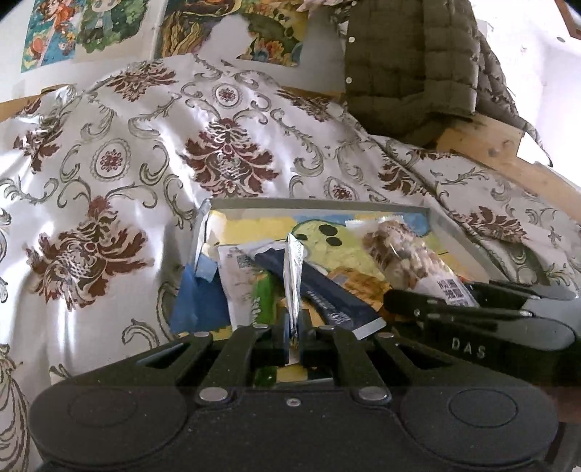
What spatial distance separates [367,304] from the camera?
21.1 cm

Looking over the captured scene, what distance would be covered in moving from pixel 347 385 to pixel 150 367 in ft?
0.19

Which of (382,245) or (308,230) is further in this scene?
(308,230)

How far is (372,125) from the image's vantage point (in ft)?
2.31

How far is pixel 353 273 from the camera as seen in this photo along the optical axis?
252mm

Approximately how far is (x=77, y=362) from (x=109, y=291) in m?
0.07

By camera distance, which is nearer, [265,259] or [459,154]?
[265,259]

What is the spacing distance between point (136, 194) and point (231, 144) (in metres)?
0.19

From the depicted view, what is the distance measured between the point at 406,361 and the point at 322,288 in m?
0.15

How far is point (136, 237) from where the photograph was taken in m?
0.24

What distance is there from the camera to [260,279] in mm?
231

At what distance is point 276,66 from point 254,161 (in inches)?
26.46

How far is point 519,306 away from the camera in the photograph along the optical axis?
14.1 cm

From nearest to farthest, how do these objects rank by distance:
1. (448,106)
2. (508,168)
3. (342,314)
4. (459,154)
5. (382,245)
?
1. (342,314)
2. (382,245)
3. (508,168)
4. (448,106)
5. (459,154)

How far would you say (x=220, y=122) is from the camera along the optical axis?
1.441 feet

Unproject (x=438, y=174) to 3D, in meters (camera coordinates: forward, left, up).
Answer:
(0.520, -0.315, 0.166)

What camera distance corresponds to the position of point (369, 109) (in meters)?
0.69

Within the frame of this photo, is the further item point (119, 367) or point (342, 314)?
point (342, 314)

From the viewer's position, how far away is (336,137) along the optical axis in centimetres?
54.4

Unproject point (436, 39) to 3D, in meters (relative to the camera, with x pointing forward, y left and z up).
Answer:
(0.481, -0.378, 0.560)

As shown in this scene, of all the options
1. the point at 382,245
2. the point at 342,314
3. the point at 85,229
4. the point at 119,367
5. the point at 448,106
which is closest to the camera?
the point at 119,367

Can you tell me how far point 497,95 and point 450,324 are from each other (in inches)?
34.75

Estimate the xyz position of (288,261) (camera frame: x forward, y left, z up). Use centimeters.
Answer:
(17.6, 0.4, -0.7)
